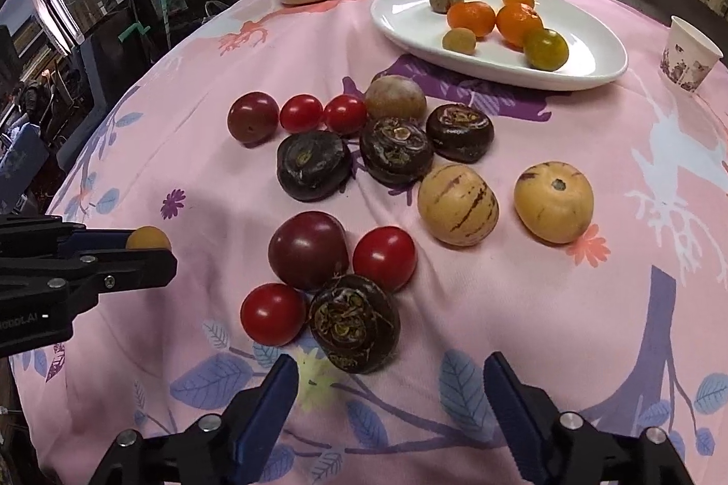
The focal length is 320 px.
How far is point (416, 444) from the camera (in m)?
0.133
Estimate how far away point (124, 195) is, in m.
0.213
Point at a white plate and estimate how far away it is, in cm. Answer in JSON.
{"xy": [593, 61], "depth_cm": 21.1}
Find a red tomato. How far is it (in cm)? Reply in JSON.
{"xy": [272, 312], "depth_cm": 13.9}
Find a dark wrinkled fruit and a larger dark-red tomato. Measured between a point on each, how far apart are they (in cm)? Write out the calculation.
Dark wrinkled fruit: pixel (355, 324), depth: about 12.9 cm
Larger dark-red tomato: pixel (307, 249), depth: about 13.9 cm
Offset across the image: about 3.9 cm
Depth offset = 13.9 - 12.9 = 1.0 cm
Total distance = sqrt(offset across the image^2 + depth offset^2) = sqrt(3.9^2 + 1.0^2) = 4.0 cm
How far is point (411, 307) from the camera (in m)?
0.156
